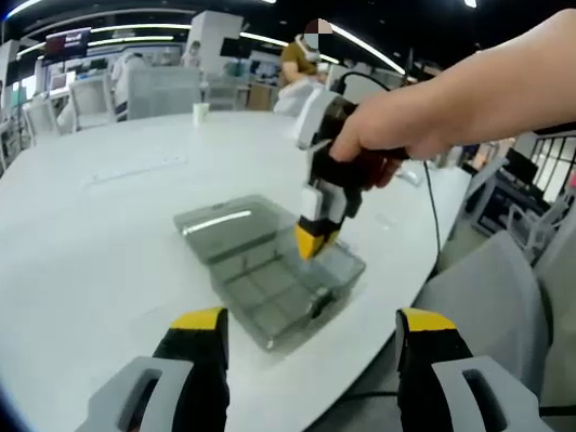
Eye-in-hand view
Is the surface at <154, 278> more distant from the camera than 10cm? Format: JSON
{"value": true}
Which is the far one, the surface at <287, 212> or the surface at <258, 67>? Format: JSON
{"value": "surface at <258, 67>"}
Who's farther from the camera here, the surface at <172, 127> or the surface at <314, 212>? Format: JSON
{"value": "surface at <172, 127>"}
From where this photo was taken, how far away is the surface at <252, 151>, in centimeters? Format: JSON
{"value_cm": 67.5}
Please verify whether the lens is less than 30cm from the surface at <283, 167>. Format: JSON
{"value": false}
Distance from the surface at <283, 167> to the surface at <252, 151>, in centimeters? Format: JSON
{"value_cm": 13.0}
